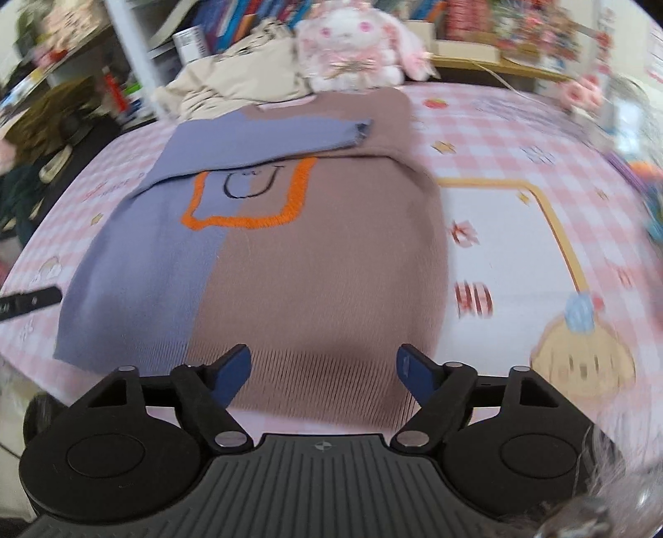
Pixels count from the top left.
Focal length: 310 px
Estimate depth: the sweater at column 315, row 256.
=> 23.7 cm
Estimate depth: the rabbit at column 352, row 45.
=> 37.9 cm
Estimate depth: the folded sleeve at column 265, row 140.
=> 35.7 cm
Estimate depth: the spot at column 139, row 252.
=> 28.3 cm
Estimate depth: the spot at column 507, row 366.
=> 16.7 cm
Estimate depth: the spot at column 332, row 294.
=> 21.5 cm
